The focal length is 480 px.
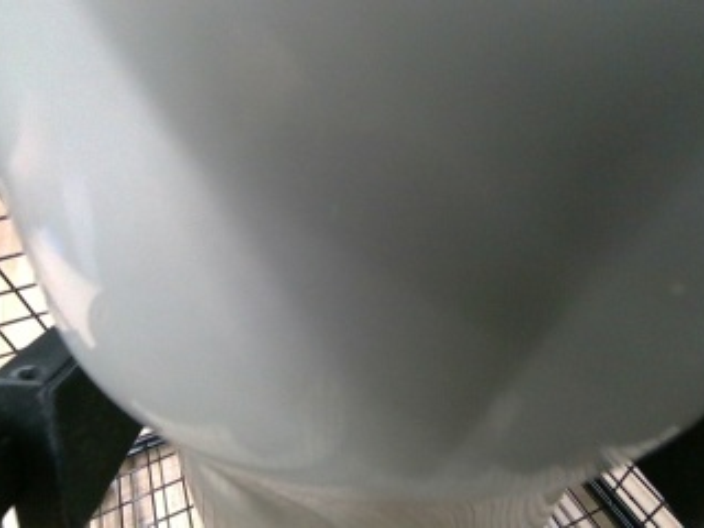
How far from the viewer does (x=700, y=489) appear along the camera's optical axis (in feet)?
0.23

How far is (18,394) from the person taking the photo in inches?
2.29

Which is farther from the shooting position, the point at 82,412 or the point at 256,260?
the point at 82,412

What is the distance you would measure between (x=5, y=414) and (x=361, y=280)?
0.05m

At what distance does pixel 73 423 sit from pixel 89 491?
0.040ft

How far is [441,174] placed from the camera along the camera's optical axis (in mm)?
43

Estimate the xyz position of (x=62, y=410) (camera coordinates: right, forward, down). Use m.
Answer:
(-0.039, 0.061, 0.020)

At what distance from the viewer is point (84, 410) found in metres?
0.07

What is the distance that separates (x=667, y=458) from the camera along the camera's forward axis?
2.99 inches

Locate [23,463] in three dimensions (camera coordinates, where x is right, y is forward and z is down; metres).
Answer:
(-0.044, 0.061, 0.027)

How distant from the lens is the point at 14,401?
58mm

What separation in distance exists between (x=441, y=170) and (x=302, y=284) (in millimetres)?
17

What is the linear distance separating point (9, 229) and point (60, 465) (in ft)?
1.16

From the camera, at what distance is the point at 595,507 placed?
0.624 ft

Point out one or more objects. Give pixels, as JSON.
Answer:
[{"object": "tumbler", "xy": [381, 221]}]

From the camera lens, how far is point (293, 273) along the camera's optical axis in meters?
0.05
